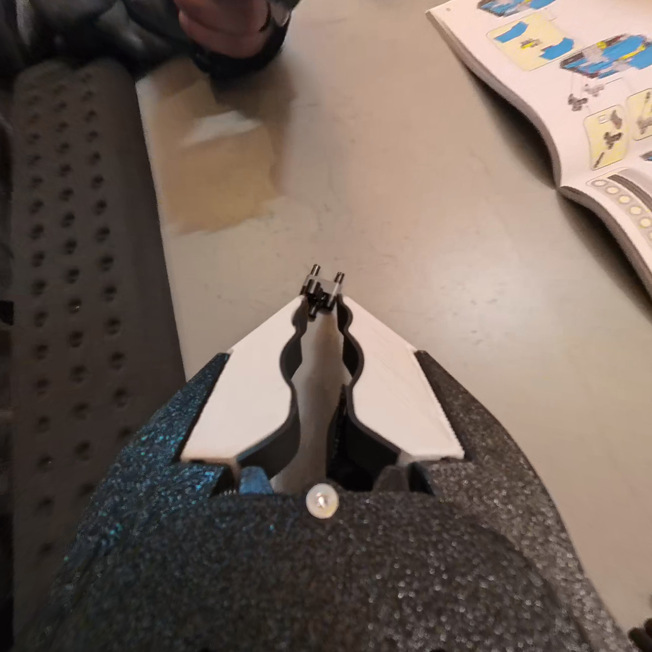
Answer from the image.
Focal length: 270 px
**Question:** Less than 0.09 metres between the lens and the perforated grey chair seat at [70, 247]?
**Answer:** no

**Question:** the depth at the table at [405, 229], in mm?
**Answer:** around 176 millimetres

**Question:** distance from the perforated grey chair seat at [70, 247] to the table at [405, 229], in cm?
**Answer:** around 21.9 centimetres

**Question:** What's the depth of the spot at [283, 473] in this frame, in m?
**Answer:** around 0.149 metres

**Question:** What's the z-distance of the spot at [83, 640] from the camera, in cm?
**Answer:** around 3.7 centimetres

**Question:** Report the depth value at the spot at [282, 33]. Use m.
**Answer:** around 0.217 metres

